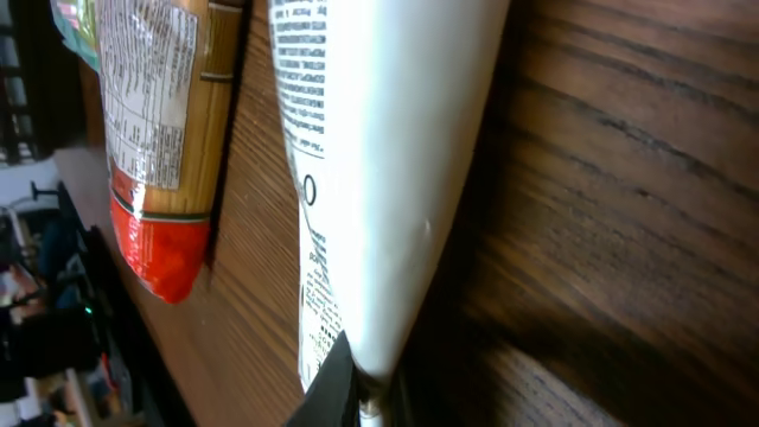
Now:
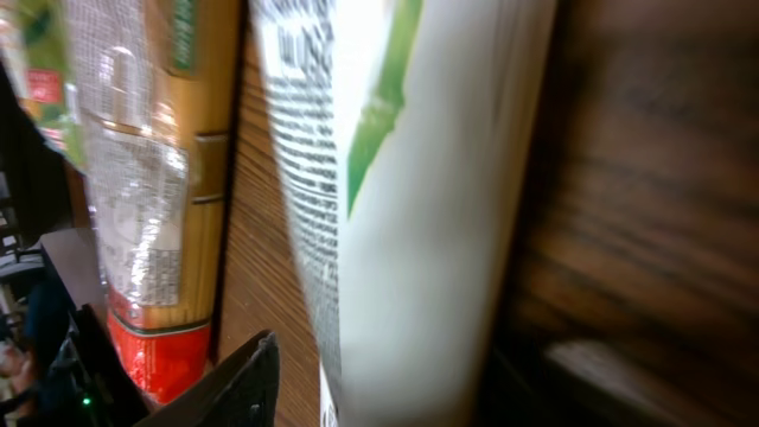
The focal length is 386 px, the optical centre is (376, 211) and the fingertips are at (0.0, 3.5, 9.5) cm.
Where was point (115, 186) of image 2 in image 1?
[124, 52]
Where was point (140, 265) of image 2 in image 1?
[144, 140]
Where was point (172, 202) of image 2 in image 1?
[179, 72]
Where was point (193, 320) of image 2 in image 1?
[192, 212]
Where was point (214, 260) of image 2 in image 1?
[217, 152]
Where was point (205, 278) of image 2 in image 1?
[207, 169]
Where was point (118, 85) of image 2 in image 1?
out of view
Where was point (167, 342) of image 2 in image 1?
[165, 229]
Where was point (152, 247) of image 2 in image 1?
[156, 121]
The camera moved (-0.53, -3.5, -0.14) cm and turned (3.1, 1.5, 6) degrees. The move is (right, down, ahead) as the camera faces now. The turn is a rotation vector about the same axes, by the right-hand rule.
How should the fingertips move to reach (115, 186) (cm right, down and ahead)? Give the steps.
Match in image 1: (124, 52)
Lens distortion: small
Corrected for the turn = (124, 52) rotated by (-3.1, -1.5, -6) degrees = (100, 101)
Parallax in y = 101 - 186 = -85 px
Pixels from centre = 101 - 211 = -110 px
Depth = (focal length * move down - pixels from centre * move ahead) / parallax = (386 * (-3.5) - (-110) * (-0.14)) / (-85) = (-1351 - 15.4) / (-85) = -1366.4 / (-85) = 16.1 cm
Right of the camera = (x - centre x) * depth / focal length = (115 - 376) * 16.1 / 386 = -10.9 cm
Down from the camera = (y - centre y) * depth / focal length = (186 - 211) * 16.1 / 386 = -1.0 cm
Offset = (right, down, depth) - fingertips = (-10.9, -1.0, 16.1) - (0.0, 3.5, 9.5) = (-10.9, -4.5, 6.6) cm
Between the fingers? no
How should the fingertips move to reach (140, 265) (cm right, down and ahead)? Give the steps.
Match in image 1: (144, 140)
Lens distortion: small
Corrected for the turn = (144, 140) rotated by (-3.1, -1.5, -6) degrees = (127, 186)
Parallax in y = 186 - 265 = -79 px
Pixels from centre = 186 - 211 = -25 px
Depth = (focal length * move down - pixels from centre * move ahead) / parallax = (386 * (-3.5) - (-25) * (-0.14)) / (-79) = (-1351 - 3.5) / (-79) = -1354.5 / (-79) = 17.1 cm
Right of the camera = (x - centre x) * depth / focal length = (140 - 376) * 17.1 / 386 = -10.5 cm
Down from the camera = (y - centre y) * depth / focal length = (265 - 211) * 17.1 / 386 = 2.4 cm
Offset = (right, down, depth) - fingertips = (-10.5, 2.4, 17.1) - (0.0, 3.5, 9.5) = (-10.5, -1.1, 7.6) cm
Between the fingers? no
